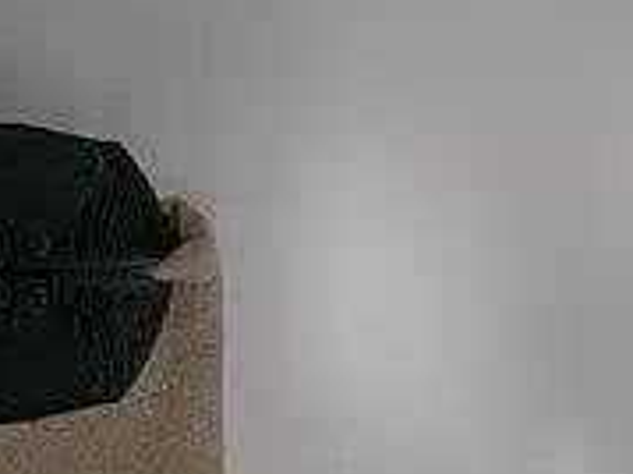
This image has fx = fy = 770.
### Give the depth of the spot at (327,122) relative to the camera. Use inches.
About 10.0 in.

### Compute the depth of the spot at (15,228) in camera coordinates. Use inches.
It's 6.3 in away.

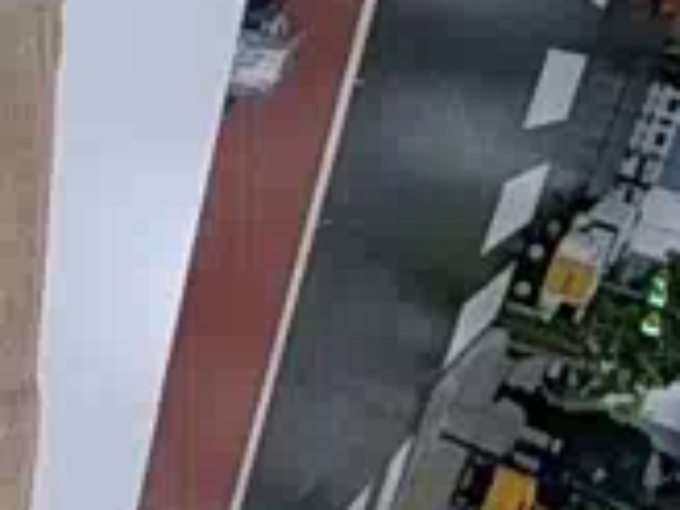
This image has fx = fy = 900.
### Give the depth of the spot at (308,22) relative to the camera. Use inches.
About 105.1 in.

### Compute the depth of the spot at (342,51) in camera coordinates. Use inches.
It's 116.6 in away.

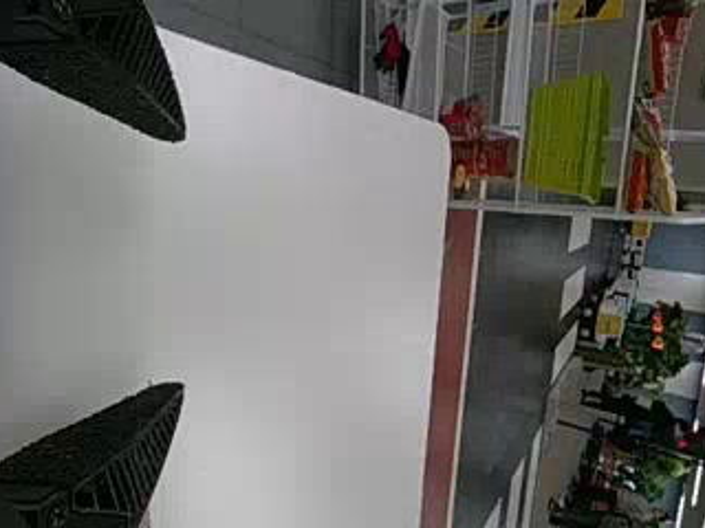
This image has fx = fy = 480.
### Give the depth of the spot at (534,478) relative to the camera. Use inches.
About 229.8 in.

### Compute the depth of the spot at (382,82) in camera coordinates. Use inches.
It's 67.9 in away.

